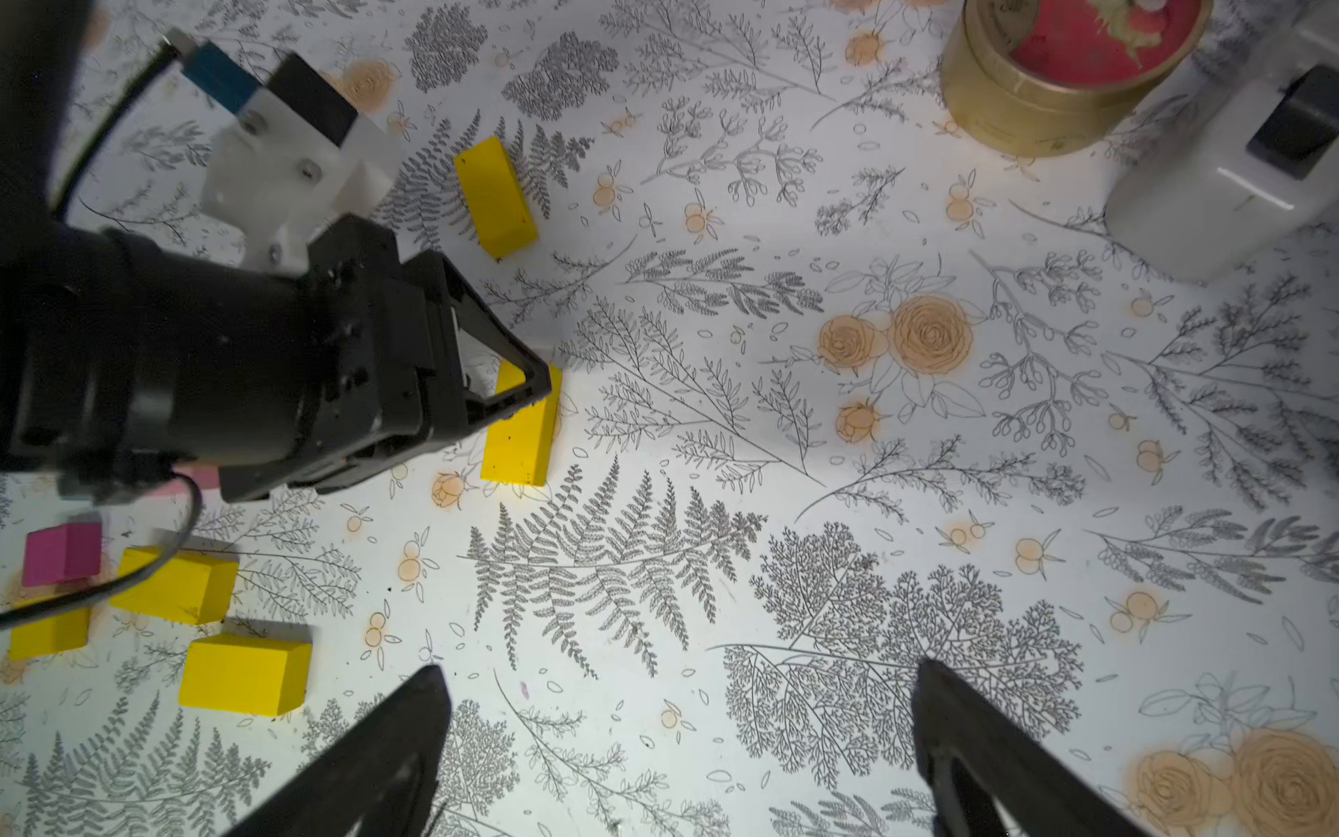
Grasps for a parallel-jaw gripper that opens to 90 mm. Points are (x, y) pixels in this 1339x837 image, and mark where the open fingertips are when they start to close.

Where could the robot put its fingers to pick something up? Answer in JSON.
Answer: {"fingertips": [[242, 729], [264, 614]]}

